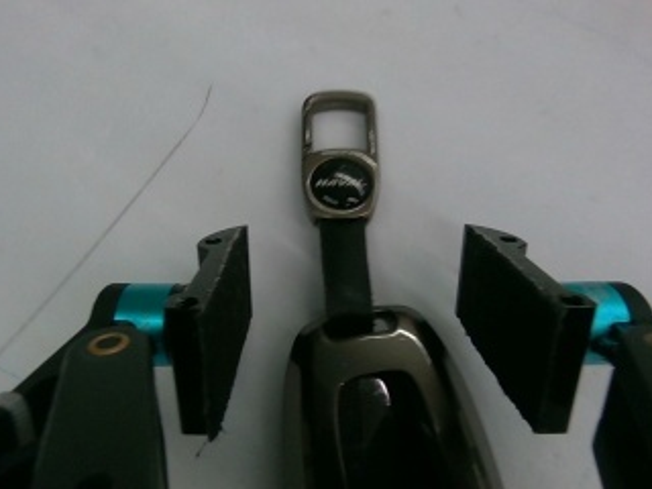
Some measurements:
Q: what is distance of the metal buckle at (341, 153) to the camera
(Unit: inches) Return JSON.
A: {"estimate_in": 4.6}
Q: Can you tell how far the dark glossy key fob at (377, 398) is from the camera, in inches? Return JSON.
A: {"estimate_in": 3.6}
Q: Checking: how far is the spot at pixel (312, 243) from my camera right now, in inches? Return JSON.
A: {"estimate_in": 4.5}
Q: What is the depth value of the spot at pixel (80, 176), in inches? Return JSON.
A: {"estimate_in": 4.7}
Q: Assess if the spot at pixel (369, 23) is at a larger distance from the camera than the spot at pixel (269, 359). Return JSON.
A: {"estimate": true}
